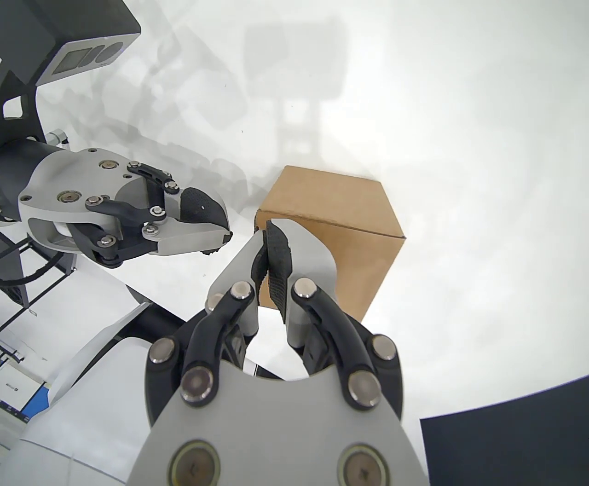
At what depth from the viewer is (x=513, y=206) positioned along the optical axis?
169 mm

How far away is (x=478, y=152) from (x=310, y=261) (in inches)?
6.43

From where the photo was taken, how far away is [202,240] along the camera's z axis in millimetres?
155

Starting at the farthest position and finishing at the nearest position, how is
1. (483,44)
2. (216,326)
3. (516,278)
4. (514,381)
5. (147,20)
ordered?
(514,381) > (516,278) > (147,20) > (483,44) > (216,326)

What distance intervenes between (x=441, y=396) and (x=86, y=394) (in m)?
0.575

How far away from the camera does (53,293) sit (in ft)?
5.954

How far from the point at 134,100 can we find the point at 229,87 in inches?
3.51

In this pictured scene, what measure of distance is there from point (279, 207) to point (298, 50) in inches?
4.36

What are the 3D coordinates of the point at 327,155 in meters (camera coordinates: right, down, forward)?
(0.031, -0.061, 0.178)

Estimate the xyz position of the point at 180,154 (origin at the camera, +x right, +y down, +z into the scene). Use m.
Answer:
(-0.100, -0.071, 0.202)

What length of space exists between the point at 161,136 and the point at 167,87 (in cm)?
4.2

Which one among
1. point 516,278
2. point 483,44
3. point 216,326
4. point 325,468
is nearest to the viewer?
point 325,468

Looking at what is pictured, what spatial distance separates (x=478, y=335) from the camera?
256 millimetres

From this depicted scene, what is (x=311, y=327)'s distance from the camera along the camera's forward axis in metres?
0.077

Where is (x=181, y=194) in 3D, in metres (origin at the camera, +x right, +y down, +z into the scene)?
(-0.075, -0.026, 0.154)

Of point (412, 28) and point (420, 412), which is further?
point (420, 412)

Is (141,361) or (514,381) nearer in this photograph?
(514,381)

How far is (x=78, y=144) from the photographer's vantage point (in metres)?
0.216

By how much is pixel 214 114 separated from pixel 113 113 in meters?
0.100

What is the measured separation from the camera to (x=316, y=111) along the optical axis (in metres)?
0.163

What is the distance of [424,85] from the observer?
0.141 meters

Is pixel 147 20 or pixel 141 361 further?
pixel 141 361

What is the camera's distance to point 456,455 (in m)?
0.666
